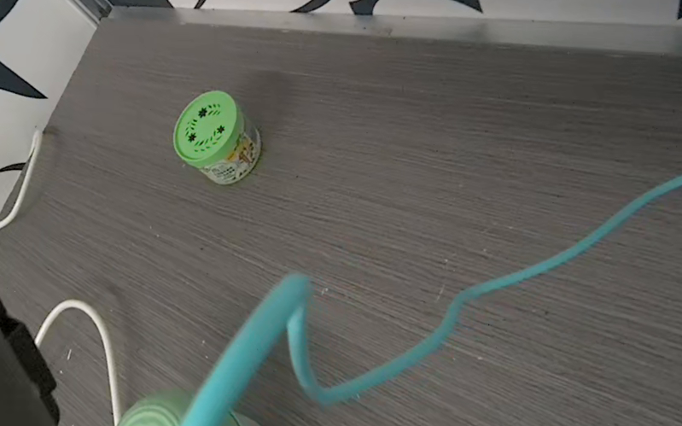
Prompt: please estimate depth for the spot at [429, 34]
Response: 0.520 metres.

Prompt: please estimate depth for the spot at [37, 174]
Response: 0.664 metres.

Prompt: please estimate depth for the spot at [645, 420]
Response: 0.369 metres.

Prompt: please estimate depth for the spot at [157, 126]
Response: 0.609 metres.

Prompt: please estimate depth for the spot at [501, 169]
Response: 0.450 metres.

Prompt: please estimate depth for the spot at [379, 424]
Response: 0.409 metres.

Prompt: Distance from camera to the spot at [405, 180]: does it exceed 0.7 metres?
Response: No.

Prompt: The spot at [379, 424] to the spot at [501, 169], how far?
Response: 0.184 metres.

